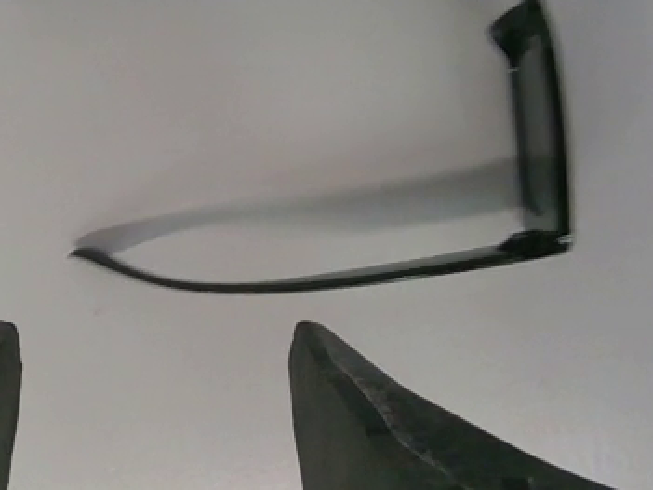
In this picture, how far from the camera is pixel (66, 88) (metres)? Answer in JSON.
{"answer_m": 0.260}
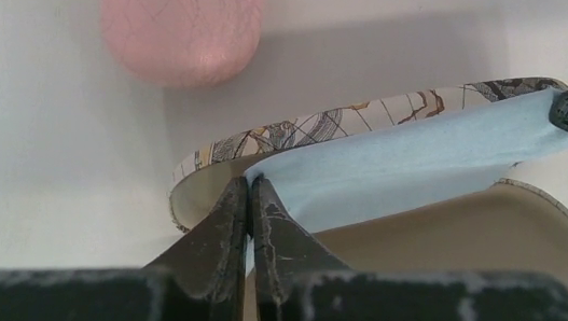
In this picture, how far from the camera is pixel (359, 148) (metres)? Answer in JSON.
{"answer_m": 0.157}
